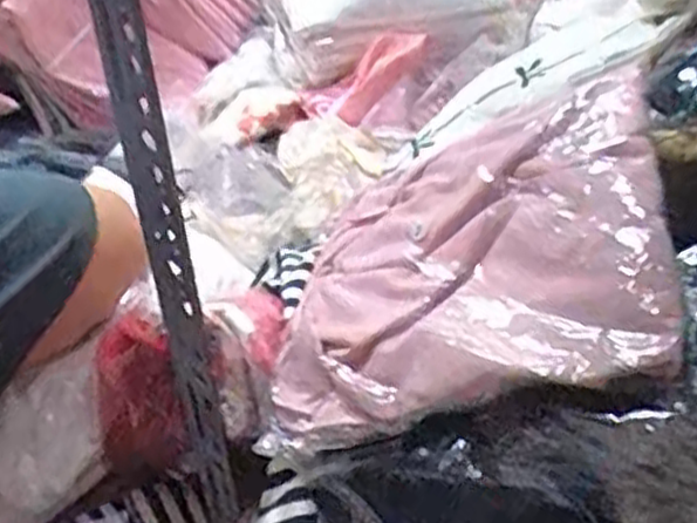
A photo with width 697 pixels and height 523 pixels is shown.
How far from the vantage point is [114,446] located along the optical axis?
2.060ft

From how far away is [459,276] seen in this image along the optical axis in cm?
49.3

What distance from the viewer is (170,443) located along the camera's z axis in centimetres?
58.5

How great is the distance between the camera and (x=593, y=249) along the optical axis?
44.2cm

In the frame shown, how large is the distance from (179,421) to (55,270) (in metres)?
0.149

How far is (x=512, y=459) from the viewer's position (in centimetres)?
42.2

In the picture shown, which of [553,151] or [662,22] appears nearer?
[553,151]

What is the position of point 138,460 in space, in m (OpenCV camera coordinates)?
(-0.144, 0.136, 0.615)

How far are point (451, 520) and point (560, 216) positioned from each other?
16.6 centimetres

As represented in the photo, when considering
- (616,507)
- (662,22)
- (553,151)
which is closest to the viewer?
(616,507)

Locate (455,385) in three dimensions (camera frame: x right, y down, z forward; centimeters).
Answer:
(5.3, 6.2, 44.6)

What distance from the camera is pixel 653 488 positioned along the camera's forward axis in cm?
38.4

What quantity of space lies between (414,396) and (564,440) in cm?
8.6

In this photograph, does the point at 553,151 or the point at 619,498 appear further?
the point at 553,151

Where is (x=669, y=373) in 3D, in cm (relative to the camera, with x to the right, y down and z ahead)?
(14.5, 5.1, 40.0)

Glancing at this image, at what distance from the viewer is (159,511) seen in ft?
2.110

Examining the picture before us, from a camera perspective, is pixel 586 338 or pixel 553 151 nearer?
pixel 586 338

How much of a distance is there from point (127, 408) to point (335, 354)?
0.186m

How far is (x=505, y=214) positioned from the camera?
1.613 ft

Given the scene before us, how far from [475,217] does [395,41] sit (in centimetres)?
52.8

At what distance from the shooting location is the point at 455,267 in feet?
1.635

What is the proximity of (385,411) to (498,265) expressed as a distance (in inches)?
3.96

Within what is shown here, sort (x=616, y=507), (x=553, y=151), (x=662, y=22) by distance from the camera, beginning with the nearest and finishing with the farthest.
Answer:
(x=616, y=507) → (x=553, y=151) → (x=662, y=22)
